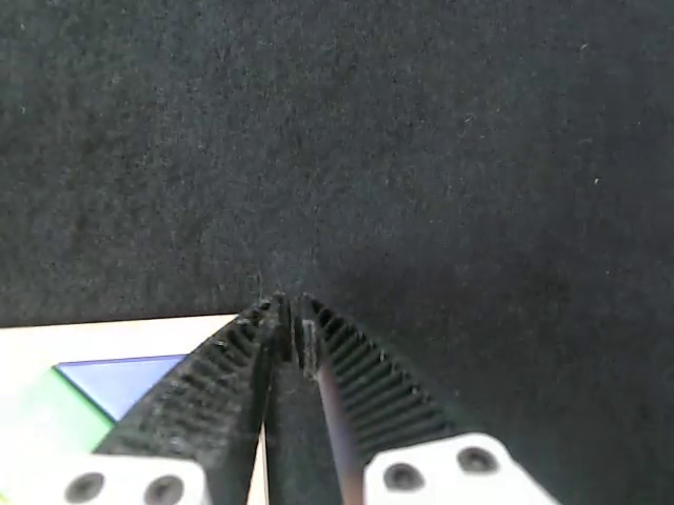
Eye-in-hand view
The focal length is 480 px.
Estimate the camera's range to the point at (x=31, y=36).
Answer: 15.7 cm
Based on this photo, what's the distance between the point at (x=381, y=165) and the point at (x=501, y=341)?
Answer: 7.0 cm
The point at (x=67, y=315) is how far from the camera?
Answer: 14.9 cm
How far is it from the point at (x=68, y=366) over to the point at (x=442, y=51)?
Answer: 15.7 cm
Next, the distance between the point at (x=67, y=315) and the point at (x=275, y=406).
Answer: 7.0 cm
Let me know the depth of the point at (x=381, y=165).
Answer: 15.9 cm
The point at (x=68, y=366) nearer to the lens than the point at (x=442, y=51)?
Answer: yes
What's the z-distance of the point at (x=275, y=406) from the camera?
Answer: 14.9 cm
